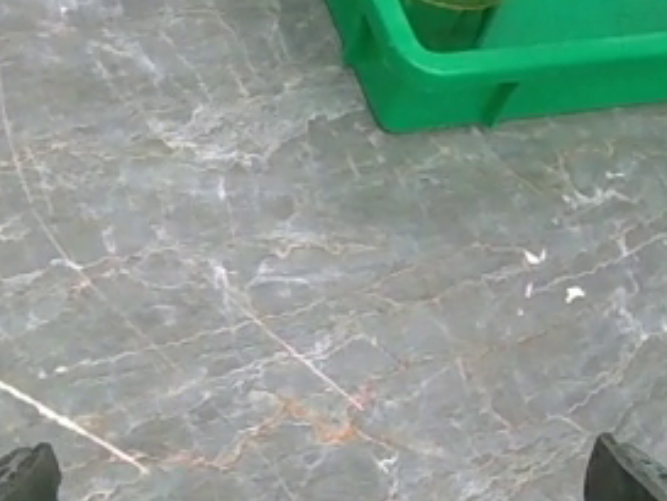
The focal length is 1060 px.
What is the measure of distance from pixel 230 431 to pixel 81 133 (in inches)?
5.65

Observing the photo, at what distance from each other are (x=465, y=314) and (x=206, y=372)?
117 mm

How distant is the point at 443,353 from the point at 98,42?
0.203 metres

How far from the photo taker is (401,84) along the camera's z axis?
1.514 feet

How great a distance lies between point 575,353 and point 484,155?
106 mm

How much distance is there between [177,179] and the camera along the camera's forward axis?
0.447 m

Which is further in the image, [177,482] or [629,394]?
[629,394]

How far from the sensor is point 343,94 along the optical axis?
49.7 centimetres

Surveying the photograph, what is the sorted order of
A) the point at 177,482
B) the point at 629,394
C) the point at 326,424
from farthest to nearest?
the point at 629,394
the point at 326,424
the point at 177,482

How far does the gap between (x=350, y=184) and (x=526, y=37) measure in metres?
0.144

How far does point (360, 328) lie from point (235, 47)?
0.489ft

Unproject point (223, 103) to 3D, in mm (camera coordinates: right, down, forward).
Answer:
(-49, -64, 474)

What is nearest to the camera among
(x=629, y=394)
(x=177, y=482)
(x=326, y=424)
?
(x=177, y=482)

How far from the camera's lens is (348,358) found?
425 millimetres

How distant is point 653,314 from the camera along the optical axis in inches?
18.93

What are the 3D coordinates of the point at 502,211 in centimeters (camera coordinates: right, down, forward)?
(7.7, -1.7, 48.7)

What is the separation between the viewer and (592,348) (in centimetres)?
46.1

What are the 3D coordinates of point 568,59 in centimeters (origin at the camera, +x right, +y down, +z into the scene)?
(10.0, -8.1, 45.8)

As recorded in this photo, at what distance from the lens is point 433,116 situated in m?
0.482

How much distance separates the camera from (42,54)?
1.510 ft

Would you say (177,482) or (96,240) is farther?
(96,240)

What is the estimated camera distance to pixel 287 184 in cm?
46.1

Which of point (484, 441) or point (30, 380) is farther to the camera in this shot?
point (484, 441)
